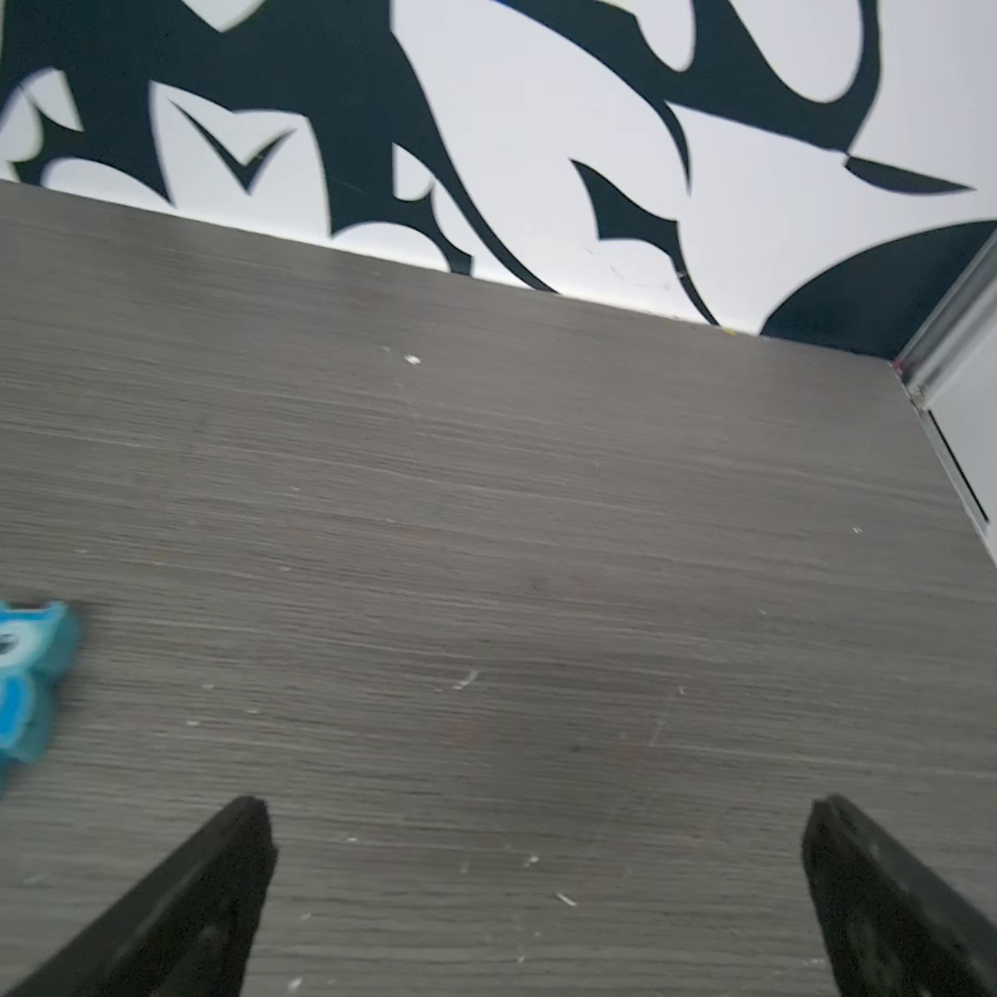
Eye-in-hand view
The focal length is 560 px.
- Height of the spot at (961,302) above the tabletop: 5.2 cm
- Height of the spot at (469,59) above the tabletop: 12.3 cm
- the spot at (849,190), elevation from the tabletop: 10.2 cm
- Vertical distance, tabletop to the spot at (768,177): 9.8 cm
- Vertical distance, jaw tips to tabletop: 14.6 cm
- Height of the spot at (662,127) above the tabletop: 11.2 cm
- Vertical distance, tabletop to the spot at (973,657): 0.0 cm
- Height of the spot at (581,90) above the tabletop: 12.1 cm
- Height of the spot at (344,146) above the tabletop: 5.5 cm
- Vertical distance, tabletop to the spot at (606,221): 4.5 cm
